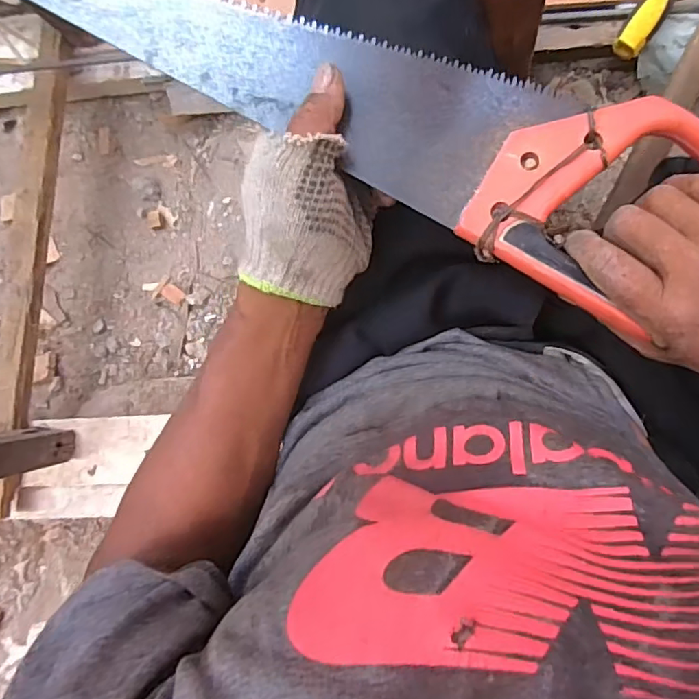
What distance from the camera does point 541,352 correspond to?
0.37 metres

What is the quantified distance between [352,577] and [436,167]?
0.709ft

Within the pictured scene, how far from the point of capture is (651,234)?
0.870 ft

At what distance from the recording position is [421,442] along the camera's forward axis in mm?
308

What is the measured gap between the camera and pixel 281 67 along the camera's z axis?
31.3 cm

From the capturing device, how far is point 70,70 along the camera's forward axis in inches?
32.34

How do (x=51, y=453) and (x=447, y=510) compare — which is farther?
(x=51, y=453)

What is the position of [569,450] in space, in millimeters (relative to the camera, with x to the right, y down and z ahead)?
(116, 52, 282)

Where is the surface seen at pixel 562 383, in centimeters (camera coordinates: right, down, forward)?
(14.0, 2.1, 34.6)

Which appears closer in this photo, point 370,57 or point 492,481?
point 492,481

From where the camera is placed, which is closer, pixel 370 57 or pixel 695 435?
pixel 370 57

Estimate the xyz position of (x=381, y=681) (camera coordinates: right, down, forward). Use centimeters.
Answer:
(1.2, 10.3, 18.5)

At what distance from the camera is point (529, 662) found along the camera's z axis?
0.18m

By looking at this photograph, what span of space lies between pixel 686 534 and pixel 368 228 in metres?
0.24

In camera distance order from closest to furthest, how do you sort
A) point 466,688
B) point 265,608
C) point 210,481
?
point 466,688 < point 265,608 < point 210,481

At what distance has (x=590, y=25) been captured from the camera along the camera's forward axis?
1.778ft

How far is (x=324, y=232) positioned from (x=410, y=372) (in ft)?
0.38

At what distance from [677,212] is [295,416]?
26.6cm

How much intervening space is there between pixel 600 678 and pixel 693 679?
0.112ft

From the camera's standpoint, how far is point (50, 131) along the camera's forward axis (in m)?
0.77

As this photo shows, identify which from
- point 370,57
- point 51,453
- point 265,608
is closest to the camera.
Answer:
point 265,608

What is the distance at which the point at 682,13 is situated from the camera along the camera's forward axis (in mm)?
518

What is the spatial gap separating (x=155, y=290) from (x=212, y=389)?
0.52m
